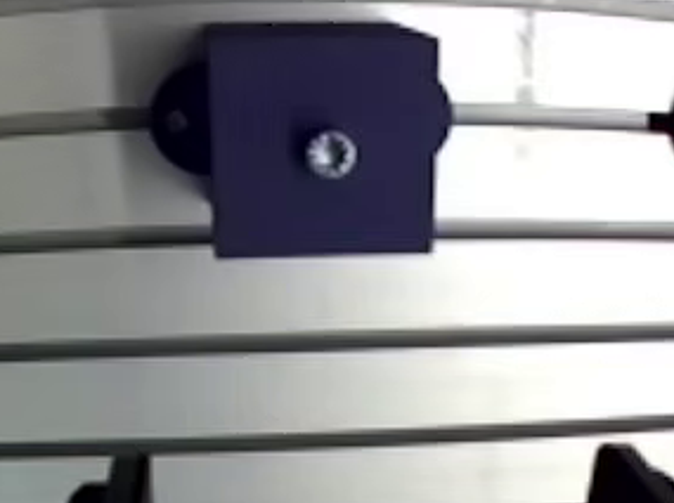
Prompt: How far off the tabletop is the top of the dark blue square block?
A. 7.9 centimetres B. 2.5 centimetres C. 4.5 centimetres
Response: A

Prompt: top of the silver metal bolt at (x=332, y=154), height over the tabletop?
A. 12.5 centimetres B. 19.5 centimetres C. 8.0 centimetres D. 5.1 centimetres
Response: C

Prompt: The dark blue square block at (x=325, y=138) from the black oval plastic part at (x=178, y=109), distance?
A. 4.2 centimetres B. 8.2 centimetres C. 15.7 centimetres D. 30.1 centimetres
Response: B

